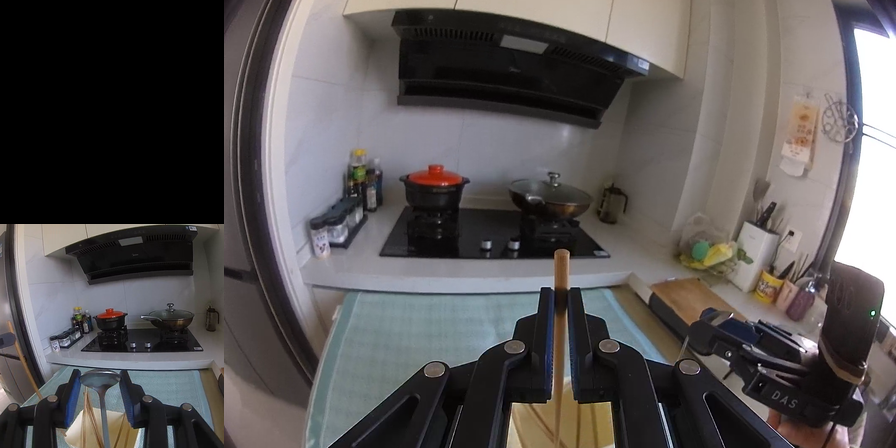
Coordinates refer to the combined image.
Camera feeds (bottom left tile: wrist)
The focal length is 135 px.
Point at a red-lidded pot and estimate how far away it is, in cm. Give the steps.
Pixel: (110, 320)
Endpoints: (97, 327), (125, 312)
Size in the image = √((125 − 97)² + (327 − 312)²) = 32 px
Physical size ≈ 22.4 cm
Distance from the camera = focal length × physical size ÷ size in the image = 135 × 22.4 ÷ 32 = 94.5 cm
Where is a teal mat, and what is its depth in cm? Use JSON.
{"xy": [167, 389], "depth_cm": 48.2}
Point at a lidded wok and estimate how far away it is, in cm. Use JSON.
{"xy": [171, 316], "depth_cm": 69.9}
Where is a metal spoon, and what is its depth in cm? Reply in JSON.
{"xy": [100, 378], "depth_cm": 11.9}
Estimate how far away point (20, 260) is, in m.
0.65
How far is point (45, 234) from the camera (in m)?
0.77
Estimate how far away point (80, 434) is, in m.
0.27
